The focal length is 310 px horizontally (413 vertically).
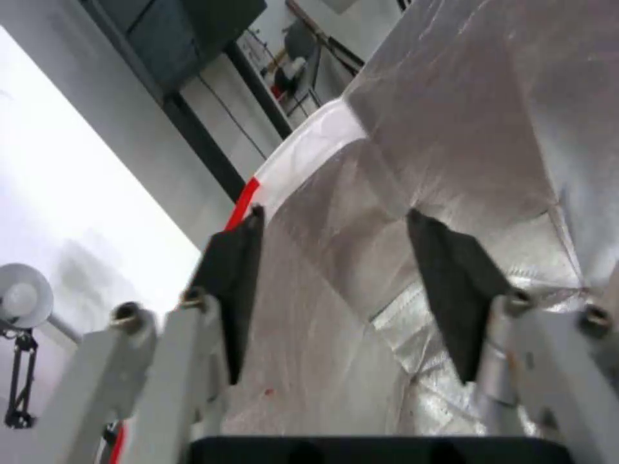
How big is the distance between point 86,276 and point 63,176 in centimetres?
25.0

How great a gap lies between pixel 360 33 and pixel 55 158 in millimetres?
2686

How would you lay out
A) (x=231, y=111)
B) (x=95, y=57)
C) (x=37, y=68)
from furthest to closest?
(x=231, y=111)
(x=95, y=57)
(x=37, y=68)

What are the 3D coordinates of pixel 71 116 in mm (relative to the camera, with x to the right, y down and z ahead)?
(-523, -189, 680)

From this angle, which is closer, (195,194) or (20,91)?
(20,91)

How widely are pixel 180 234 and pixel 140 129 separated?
22.3cm

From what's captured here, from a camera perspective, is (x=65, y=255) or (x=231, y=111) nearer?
(x=65, y=255)

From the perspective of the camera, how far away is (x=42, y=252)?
0.874 metres

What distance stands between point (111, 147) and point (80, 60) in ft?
0.555

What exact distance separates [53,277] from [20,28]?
0.523 meters

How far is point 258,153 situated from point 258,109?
0.196m

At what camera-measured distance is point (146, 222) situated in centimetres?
79.5

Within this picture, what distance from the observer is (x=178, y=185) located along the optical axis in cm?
83.4

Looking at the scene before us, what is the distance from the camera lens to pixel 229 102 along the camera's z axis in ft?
3.625

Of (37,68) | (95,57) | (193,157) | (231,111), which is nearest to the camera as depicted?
(37,68)

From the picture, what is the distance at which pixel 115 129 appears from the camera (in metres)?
0.736

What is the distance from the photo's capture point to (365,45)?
9.474ft

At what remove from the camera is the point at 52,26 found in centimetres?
68.6

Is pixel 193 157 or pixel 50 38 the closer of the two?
pixel 50 38

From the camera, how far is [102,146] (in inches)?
27.88

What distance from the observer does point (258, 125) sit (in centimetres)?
121.5

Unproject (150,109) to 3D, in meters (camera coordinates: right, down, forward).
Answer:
(-0.430, -0.248, 0.838)

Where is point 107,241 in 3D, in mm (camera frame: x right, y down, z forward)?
(-545, 19, 836)
